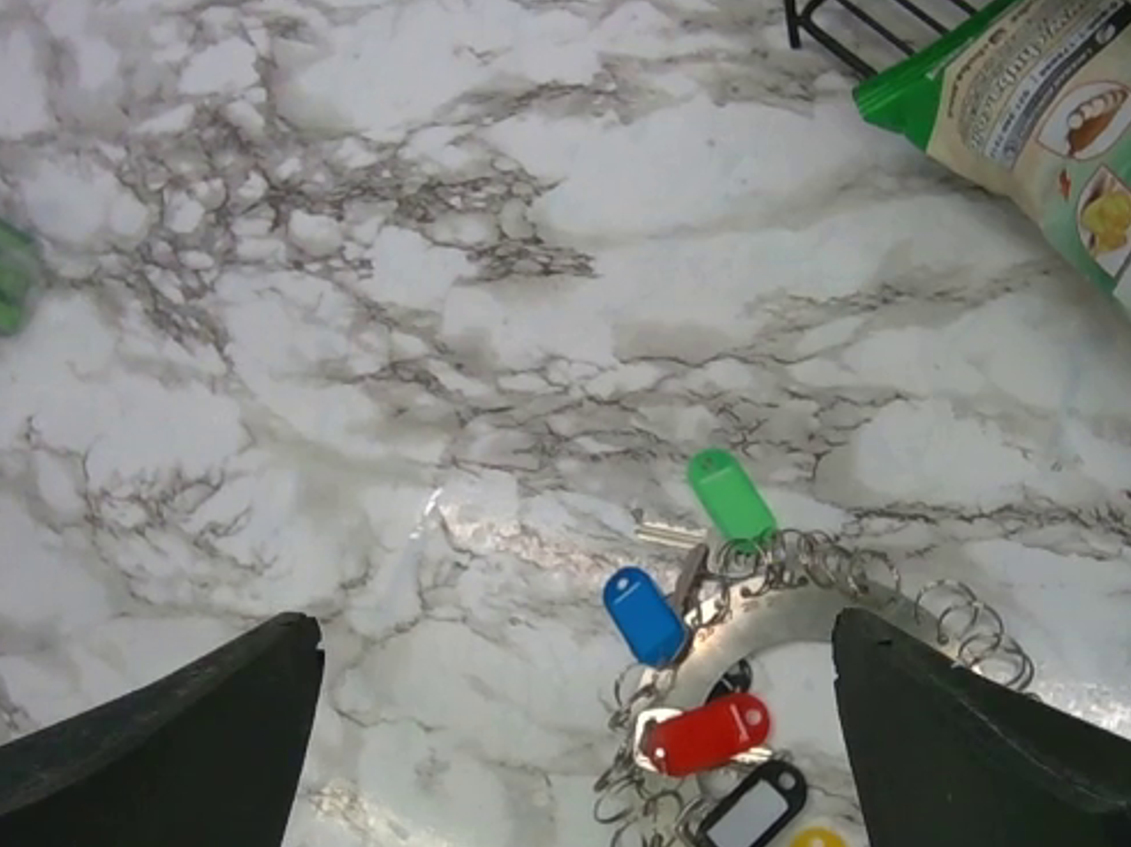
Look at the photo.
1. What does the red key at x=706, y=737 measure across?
I'd estimate 2.2 centimeters.
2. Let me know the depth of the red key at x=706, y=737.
Around 34.5 centimeters.
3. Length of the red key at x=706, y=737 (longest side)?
Around 4.9 centimeters long.
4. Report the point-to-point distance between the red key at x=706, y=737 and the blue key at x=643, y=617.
Straight line: 5.2 centimeters.
